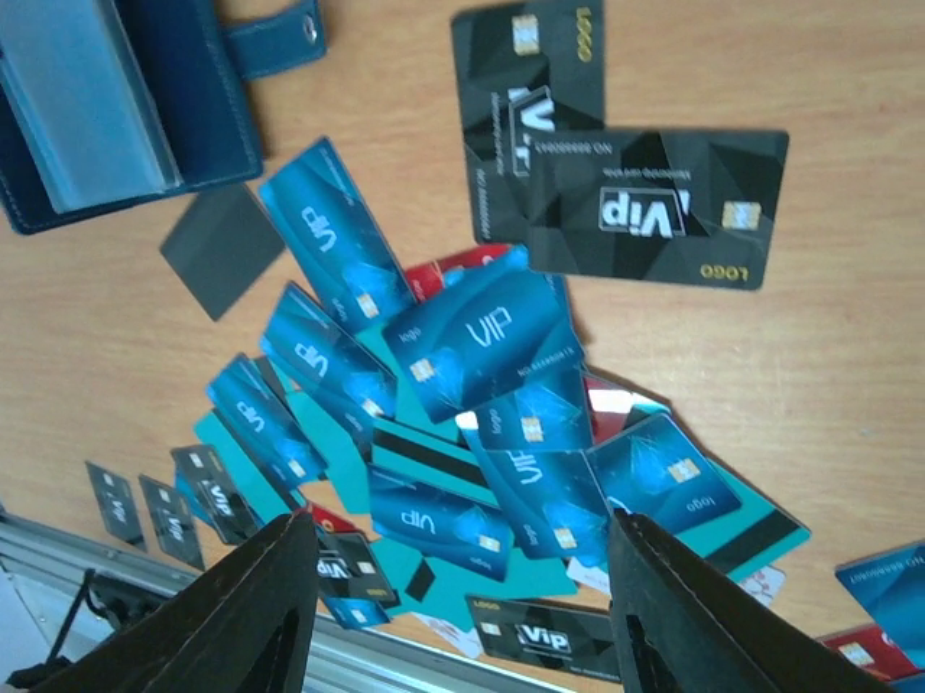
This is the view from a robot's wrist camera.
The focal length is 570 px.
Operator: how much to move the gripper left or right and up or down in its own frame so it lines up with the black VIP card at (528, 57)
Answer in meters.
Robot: 0.02 to the right / 0.08 up
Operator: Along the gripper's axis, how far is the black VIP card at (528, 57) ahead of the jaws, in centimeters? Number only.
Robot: 15
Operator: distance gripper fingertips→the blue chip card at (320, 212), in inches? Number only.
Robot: 8
